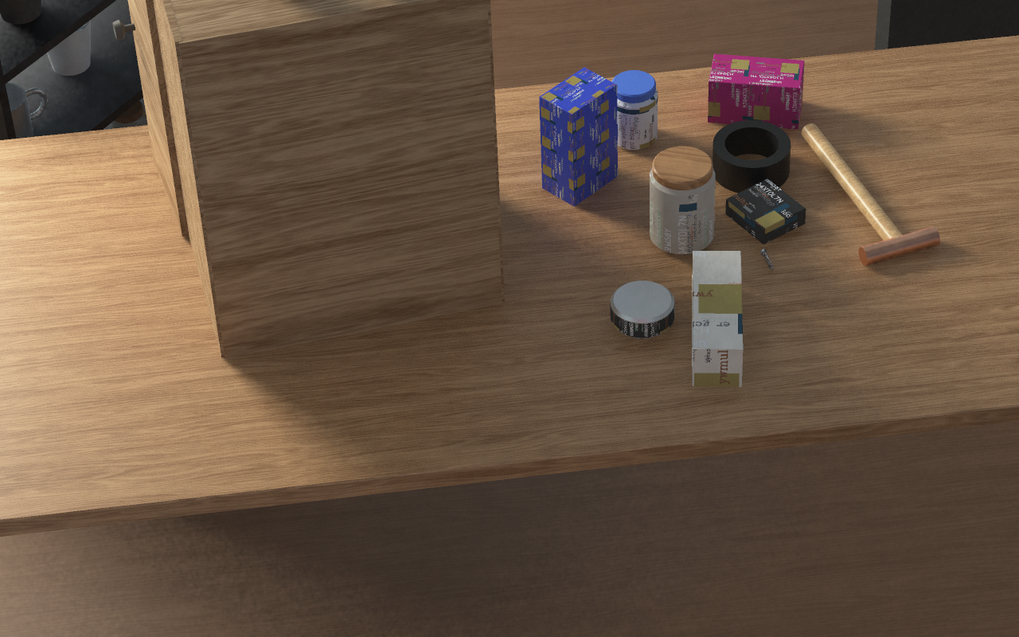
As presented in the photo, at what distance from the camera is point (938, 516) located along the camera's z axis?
4303 millimetres

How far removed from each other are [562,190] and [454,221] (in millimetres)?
303

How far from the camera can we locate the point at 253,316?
3375 millimetres

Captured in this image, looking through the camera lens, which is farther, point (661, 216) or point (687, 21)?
point (687, 21)

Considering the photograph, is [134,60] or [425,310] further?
[134,60]

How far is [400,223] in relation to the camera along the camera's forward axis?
3338 mm

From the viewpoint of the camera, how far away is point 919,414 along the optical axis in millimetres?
3286

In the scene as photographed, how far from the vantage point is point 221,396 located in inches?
132.09

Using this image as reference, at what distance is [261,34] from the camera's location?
3.093m

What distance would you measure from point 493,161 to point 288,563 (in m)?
1.190

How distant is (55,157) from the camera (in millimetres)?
3747

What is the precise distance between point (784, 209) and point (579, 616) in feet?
3.007

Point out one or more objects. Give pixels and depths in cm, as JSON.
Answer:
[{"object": "box", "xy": [755, 90], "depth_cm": 370.0}, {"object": "can", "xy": [642, 309], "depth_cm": 340.2}]

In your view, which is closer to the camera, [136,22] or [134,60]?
[136,22]

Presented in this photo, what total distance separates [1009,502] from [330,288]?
146.9 cm

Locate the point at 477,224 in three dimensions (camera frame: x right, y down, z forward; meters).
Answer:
(-0.042, -0.122, 3.373)

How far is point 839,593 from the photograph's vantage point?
418.2cm

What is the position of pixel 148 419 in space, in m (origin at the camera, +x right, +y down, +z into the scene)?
(-0.466, 0.130, 3.329)
